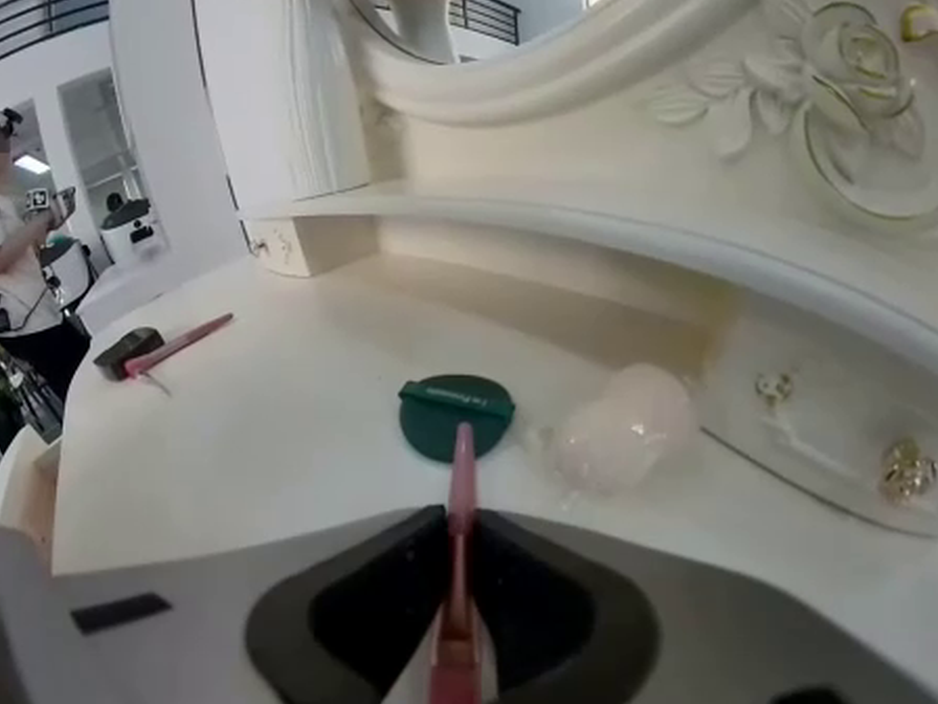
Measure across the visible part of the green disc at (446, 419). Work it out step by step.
Actual size ≈ 5.5 cm
Edge pixels: (398, 419), (511, 419)
Apparent size = 511 - 398 = 113 px
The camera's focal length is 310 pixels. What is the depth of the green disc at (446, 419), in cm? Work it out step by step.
Depth = focal length × actual size / apparent size = 310 × 5.5 / 113 = 15.1 cm
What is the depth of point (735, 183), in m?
0.143
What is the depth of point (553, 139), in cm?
20.3
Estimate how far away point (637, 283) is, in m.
0.218
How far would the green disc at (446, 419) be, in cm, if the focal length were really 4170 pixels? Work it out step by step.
Depth = focal length × actual size / apparent size = 4170 × 5.5 / 113 = 203.0 cm
